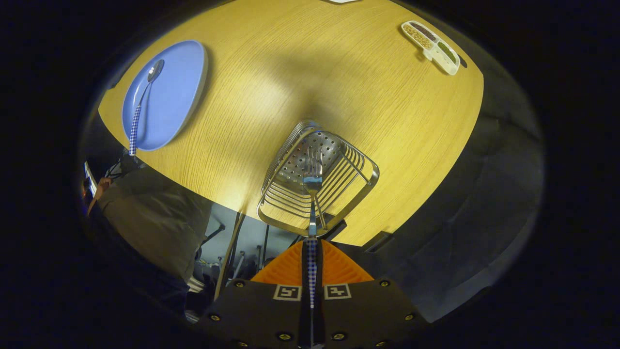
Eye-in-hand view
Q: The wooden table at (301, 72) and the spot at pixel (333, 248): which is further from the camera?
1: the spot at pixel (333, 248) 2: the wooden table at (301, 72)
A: 2
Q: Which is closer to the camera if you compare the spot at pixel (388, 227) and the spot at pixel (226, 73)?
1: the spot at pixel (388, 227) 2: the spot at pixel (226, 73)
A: 2
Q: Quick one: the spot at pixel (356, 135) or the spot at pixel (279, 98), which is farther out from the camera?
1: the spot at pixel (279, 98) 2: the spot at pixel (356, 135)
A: 2
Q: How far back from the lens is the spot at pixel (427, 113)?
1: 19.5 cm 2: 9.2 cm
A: 1
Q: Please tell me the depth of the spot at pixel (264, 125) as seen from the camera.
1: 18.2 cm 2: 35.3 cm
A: 1
